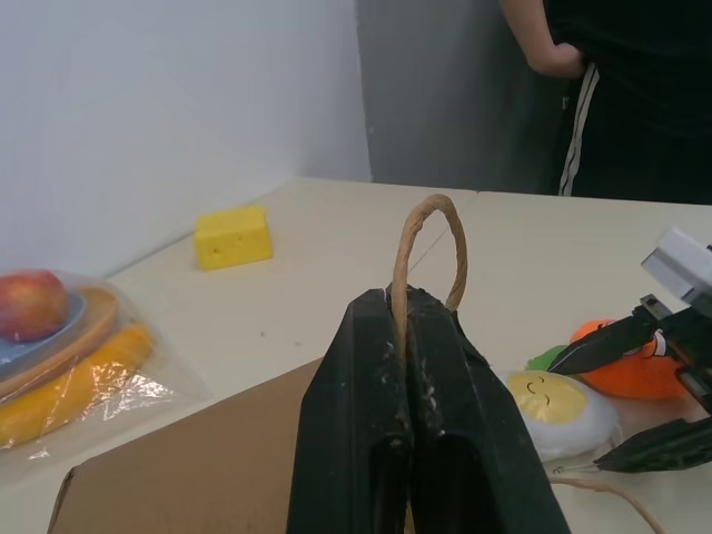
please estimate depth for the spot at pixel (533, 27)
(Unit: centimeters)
About 86.9 centimetres from the camera.
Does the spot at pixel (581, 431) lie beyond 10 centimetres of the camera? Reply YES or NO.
YES
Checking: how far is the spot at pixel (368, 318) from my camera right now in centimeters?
7.4 centimetres or so.
